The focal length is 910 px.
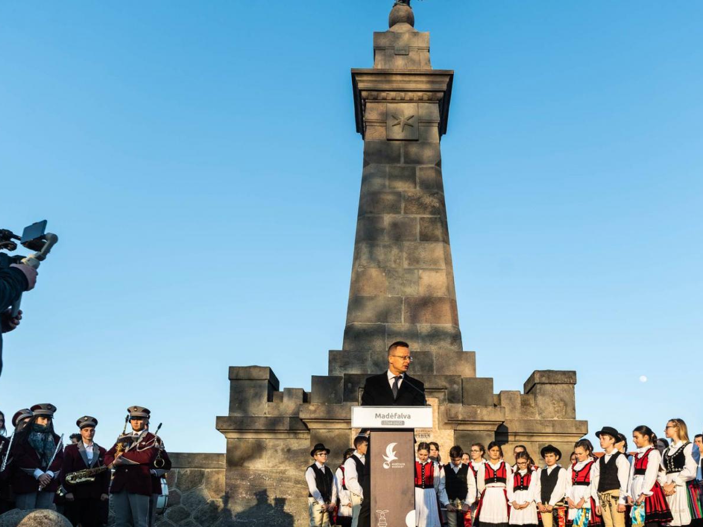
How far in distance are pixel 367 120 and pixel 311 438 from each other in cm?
586

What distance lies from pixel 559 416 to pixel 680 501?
11.5 feet

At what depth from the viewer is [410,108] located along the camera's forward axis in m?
16.3

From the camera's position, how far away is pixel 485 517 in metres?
11.6

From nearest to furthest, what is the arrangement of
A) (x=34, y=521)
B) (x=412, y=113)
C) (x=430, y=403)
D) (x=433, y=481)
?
1. (x=34, y=521)
2. (x=433, y=481)
3. (x=430, y=403)
4. (x=412, y=113)

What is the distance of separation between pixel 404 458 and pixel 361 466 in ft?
12.4

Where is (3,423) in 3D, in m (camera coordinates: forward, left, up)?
(11.02, 4.12, -1.89)

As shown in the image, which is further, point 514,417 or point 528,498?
point 514,417

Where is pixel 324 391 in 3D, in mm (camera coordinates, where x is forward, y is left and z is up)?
(13754, 398, -1925)

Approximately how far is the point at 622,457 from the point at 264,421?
5.33m

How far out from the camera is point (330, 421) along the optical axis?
1345 cm

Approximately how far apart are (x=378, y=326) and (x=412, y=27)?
5.88 meters

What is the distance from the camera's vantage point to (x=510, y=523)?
11.6 meters

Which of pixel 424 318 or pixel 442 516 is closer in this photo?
pixel 442 516

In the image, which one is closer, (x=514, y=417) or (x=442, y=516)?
(x=442, y=516)

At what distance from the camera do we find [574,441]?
13.7 m

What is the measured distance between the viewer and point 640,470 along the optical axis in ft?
34.6

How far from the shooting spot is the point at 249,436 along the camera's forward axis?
13.8m

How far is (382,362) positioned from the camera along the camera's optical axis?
47.3ft

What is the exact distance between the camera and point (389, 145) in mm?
16064

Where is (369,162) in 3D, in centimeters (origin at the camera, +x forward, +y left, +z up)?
(1598, -32, 177)

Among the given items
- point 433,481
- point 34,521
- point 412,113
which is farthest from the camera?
point 412,113

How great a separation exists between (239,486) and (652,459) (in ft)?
19.8
